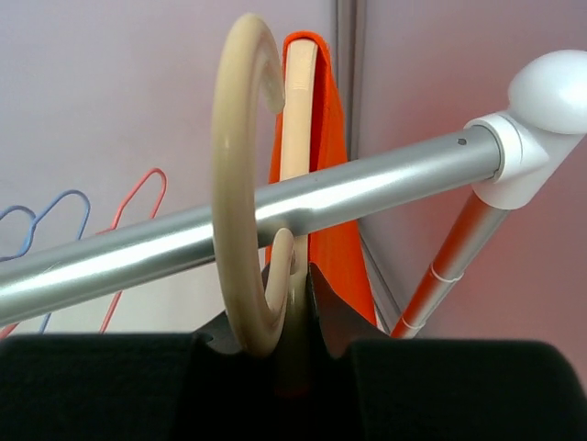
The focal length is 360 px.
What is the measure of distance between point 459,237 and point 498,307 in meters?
0.212

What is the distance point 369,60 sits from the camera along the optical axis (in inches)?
17.71

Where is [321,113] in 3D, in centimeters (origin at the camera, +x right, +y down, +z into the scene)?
(1.2, -5.5, 18.0)

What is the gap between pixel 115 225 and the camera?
1.888 ft

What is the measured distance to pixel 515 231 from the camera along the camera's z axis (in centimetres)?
30.0

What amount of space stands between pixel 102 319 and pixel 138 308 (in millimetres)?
66

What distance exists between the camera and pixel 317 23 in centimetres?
42.2

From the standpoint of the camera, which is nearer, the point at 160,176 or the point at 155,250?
the point at 155,250

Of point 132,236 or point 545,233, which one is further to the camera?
point 545,233

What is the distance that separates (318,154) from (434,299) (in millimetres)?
167

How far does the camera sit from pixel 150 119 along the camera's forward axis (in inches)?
17.74

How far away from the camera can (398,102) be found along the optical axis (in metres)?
0.422

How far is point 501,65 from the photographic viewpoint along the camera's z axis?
0.259m

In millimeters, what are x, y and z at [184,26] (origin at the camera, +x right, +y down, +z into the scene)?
(-119, -207, 375)

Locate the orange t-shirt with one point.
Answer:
(323, 155)

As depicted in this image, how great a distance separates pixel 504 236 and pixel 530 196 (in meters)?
0.190

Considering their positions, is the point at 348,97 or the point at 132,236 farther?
the point at 348,97

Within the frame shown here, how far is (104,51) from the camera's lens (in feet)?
1.209

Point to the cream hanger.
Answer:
[240, 183]
